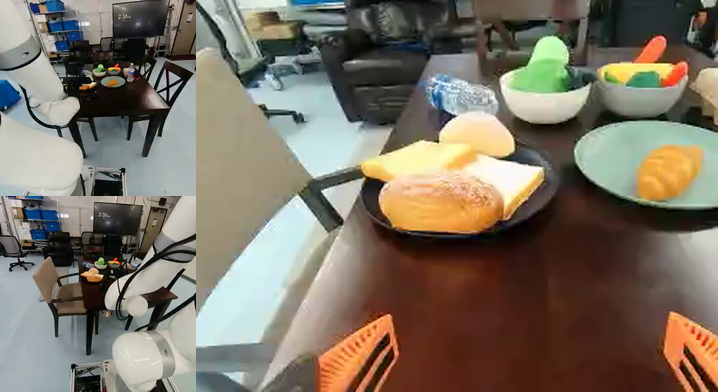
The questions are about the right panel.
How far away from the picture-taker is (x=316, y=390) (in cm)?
11.5

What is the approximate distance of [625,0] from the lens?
2976 mm

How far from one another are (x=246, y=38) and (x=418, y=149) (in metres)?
3.995

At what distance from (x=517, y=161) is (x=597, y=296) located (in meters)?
0.268

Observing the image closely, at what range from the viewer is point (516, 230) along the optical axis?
38.7cm

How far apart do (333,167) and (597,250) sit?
2067mm

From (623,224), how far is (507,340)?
204 millimetres

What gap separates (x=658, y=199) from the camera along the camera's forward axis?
0.382 metres

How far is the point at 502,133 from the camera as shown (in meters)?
0.517

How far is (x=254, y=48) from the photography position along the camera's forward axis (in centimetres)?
370.8

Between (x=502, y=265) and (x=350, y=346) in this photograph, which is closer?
(x=350, y=346)

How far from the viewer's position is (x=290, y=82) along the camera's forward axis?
154.88 inches

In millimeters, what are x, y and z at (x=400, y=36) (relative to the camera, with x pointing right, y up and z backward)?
(-364, 1117, -2814)

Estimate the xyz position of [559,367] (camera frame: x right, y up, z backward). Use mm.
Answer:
(76, -129, -235)

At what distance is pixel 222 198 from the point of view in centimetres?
63.3

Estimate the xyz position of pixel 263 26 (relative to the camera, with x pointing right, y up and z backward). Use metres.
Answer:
(-1.577, 1.384, -3.532)

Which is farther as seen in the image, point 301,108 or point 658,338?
point 301,108

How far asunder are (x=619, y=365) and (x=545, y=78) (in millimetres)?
492

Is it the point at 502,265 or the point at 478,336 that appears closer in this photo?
the point at 478,336

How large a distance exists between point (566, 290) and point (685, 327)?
0.550 feet

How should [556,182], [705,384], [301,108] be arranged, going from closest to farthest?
1. [705,384]
2. [556,182]
3. [301,108]

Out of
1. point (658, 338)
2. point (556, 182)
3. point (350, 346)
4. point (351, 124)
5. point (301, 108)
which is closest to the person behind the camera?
point (350, 346)

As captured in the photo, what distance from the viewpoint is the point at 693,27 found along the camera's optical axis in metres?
3.262
